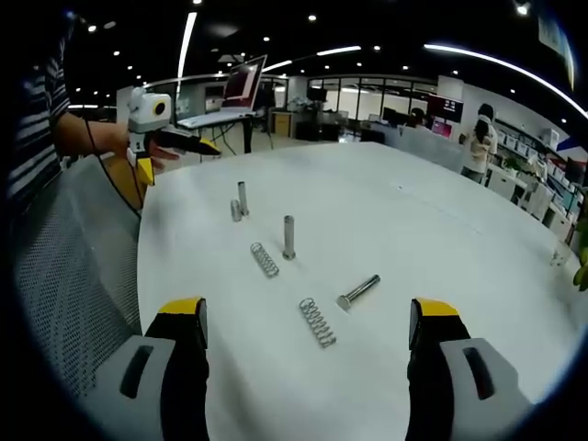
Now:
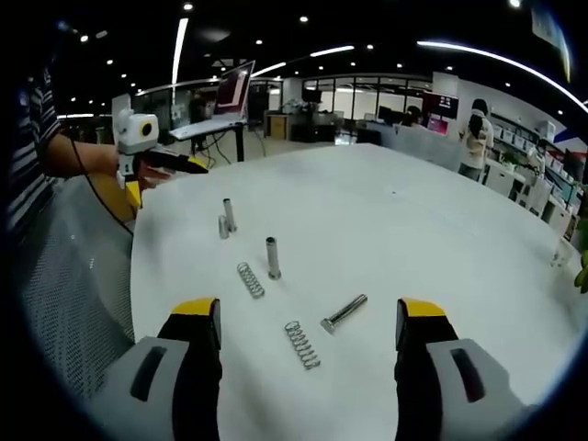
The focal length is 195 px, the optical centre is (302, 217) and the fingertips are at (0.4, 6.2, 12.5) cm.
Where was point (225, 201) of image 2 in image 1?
[240, 184]
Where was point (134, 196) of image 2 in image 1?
[146, 172]
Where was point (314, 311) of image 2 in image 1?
[328, 290]
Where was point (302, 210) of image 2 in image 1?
[313, 198]
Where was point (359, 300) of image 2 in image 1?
[372, 279]
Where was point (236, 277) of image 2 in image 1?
[250, 257]
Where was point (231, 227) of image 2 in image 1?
[244, 211]
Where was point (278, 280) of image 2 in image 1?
[292, 260]
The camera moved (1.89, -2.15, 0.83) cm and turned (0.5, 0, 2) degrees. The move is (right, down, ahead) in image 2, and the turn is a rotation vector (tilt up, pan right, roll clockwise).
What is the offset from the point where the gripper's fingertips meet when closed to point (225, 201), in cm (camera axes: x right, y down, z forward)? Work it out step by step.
Same point in image 1: (240, 184)
Lens distortion: too large to triangulate
Depth by eye ≈ 28.8 cm
Right of the camera ≈ -12.0 cm
Down from the camera ≈ -2.5 cm
Offset = (right, down, depth) - fingertips = (-12.0, -2.5, 28.8) - (0.4, 6.2, 12.5) = (-12.4, -8.7, 16.3) cm
Between the fingers? no
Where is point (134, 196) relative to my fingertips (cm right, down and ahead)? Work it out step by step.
Same point in image 1: (146, 172)
Lens distortion: too large to triangulate
Depth by eye ≈ 19.9 cm
Right of the camera ≈ -23.7 cm
Down from the camera ≈ -3.1 cm
Offset = (right, down, depth) - fingertips = (-23.7, -3.1, 19.9) - (0.4, 6.2, 12.5) = (-24.1, -9.3, 7.4) cm
Between the fingers? no
